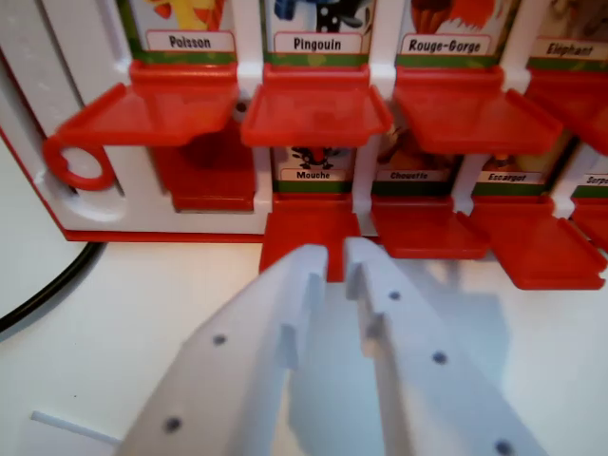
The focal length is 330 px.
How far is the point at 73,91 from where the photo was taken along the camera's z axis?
0.083 meters

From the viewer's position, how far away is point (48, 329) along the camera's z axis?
0.411 feet

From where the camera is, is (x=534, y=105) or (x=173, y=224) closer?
(x=534, y=105)

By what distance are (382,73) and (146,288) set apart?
111 mm

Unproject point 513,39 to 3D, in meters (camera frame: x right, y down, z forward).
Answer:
(0.047, -0.041, 0.074)

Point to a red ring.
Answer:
[76,166]

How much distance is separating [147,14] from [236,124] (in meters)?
0.031

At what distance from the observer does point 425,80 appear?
78mm

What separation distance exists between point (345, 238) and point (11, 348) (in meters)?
0.138

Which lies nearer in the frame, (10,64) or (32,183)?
(10,64)

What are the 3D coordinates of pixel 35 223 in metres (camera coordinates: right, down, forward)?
(-0.106, 0.002, 0.128)

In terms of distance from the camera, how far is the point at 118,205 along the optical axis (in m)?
0.108

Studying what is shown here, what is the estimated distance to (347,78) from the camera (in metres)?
0.078

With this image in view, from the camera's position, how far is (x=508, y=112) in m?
0.066

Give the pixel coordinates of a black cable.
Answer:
(47, 294)

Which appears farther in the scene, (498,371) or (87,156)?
(498,371)

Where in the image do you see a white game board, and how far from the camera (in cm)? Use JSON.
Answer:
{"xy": [85, 57], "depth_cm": 7.5}

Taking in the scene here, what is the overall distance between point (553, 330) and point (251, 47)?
0.140m

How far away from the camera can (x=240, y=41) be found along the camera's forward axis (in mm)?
76

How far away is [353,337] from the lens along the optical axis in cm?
12.3
